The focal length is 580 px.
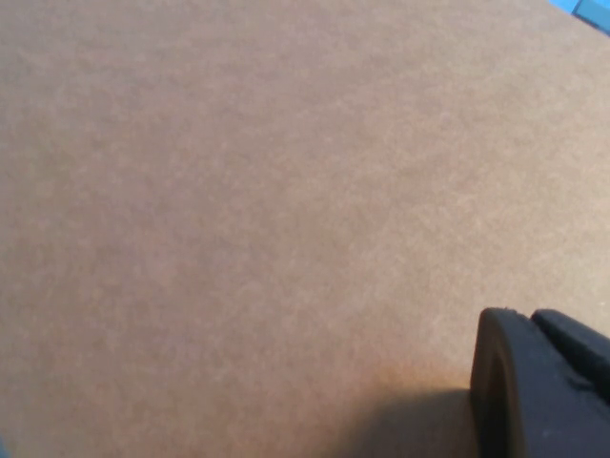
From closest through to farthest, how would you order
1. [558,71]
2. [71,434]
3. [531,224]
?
[71,434], [531,224], [558,71]

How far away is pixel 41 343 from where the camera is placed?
0.415ft

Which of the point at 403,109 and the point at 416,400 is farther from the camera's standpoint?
the point at 403,109

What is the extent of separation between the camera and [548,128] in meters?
0.227

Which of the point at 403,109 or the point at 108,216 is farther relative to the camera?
the point at 403,109

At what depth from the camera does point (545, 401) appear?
8.6 cm

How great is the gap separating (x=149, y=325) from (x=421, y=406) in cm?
6.6

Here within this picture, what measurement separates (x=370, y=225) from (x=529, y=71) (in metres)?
0.132

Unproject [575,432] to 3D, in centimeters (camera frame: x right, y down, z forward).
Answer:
(3.6, 2.6, 7.8)

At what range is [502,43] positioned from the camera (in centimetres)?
26.7

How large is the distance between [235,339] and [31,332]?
44 mm

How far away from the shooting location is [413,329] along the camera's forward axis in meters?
0.150

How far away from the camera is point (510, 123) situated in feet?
0.735

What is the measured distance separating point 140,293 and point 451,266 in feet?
0.283

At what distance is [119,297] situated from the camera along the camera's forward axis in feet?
0.452

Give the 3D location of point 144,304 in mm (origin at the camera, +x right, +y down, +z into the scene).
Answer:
(-38, 17, 138)

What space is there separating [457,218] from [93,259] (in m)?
0.107

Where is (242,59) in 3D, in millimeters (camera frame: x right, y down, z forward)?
(-24, -65, 217)

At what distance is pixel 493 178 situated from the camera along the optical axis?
199 mm

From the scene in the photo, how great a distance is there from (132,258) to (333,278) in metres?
0.052

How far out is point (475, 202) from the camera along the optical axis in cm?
18.9

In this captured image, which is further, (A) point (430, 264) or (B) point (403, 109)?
(B) point (403, 109)

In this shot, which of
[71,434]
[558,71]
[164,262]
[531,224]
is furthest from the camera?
[558,71]
